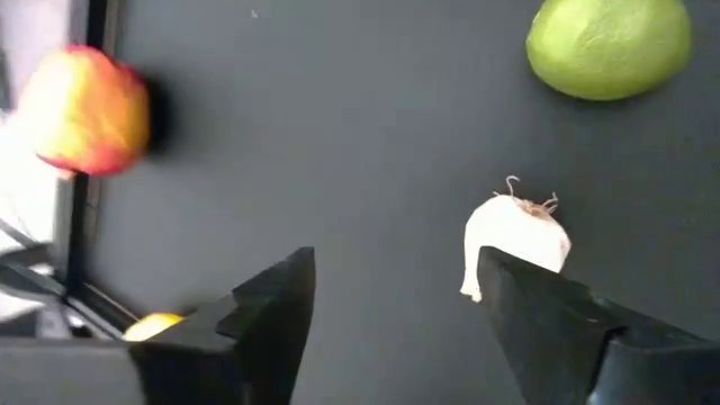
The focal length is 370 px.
**Question:** What depth does the camera see point (456, 269) at?
A. 21.9 cm B. 13.4 cm
**Answer:** A.

**Question:** Need to know if point (582, 106) is further from the camera than point (340, 140).
A. No B. Yes
**Answer:** A.

**Question:** In the actual world, point (582, 106) is how far from point (172, 253)?
A. 31.1 cm B. 14.6 cm C. 21.3 cm
**Answer:** A.

**Question:** Which of these two is further from the camera: point (365, 255), point (172, 253)?
A. point (172, 253) B. point (365, 255)
**Answer:** A.

**Question:** Camera distance of point (209, 266)?
A. 47.5 cm B. 29.2 cm C. 18.0 cm
**Answer:** B.

**Question:** Depth reading at point (594, 75)?
A. 48.9 cm B. 14.5 cm C. 7.9 cm D. 26.7 cm
**Answer:** B.

